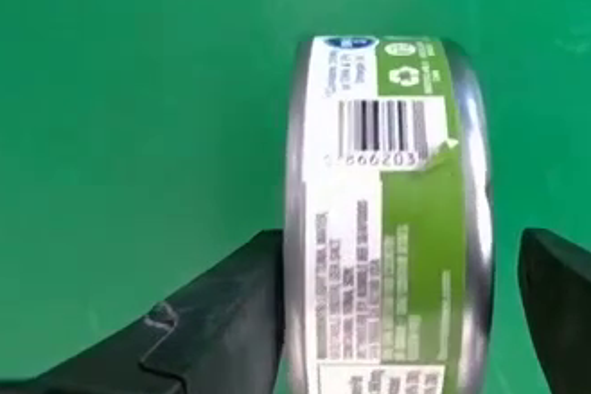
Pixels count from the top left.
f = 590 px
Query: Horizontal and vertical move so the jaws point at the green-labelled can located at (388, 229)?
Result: 0.6 cm left, 1.3 cm up
